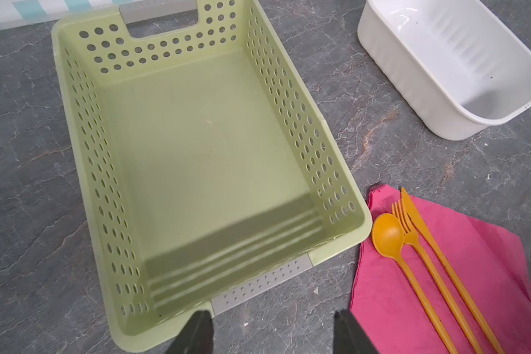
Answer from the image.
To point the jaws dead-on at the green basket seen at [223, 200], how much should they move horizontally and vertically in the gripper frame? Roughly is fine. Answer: 5 centimeters left / 8 centimeters down
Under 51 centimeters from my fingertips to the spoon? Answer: yes
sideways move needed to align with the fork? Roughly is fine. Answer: 16 centimeters right
